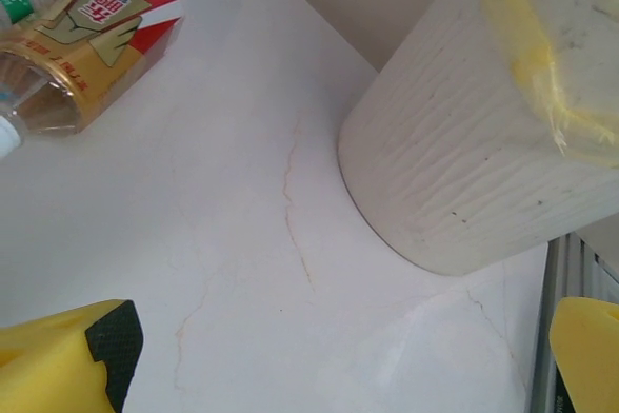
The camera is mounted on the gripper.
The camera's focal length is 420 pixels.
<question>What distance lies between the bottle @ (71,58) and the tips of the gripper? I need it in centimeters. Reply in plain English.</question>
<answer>The gap is 23.3 centimetres.</answer>
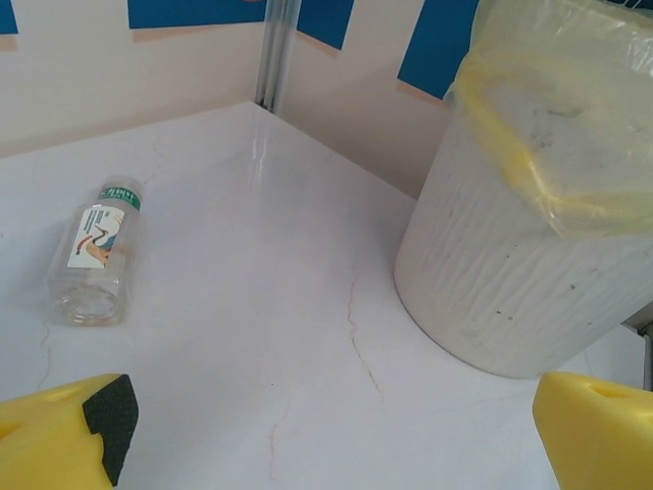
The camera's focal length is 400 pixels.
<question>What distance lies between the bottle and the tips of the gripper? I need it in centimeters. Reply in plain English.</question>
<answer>The gap is 28.5 centimetres.</answer>
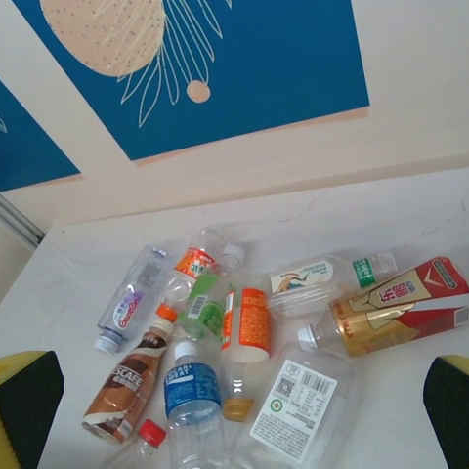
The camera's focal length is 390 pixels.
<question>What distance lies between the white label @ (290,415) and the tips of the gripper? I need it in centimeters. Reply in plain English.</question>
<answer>The gap is 31.8 centimetres.</answer>
